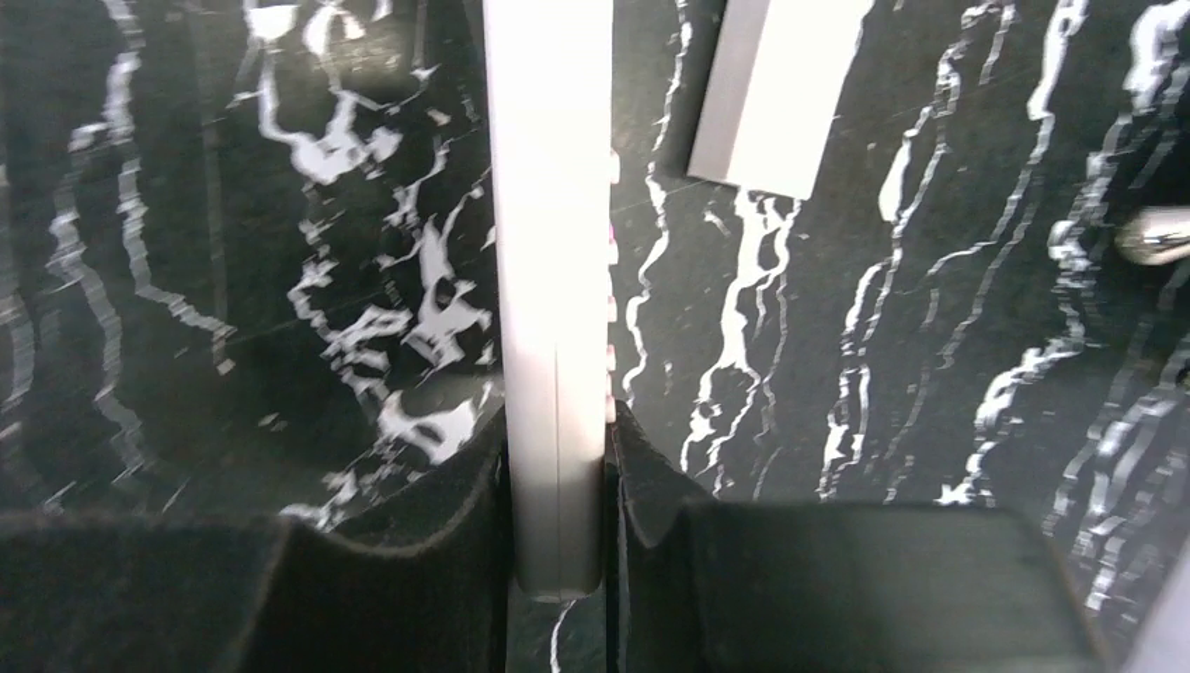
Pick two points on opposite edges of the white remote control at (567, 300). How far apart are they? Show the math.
Actual span ≈ 1.7 cm
Edge pixels: (500, 300), (608, 300)
Span in the image = 608 - 500 = 108 px
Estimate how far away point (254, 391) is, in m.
0.16
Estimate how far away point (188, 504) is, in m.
0.16
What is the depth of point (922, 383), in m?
0.25
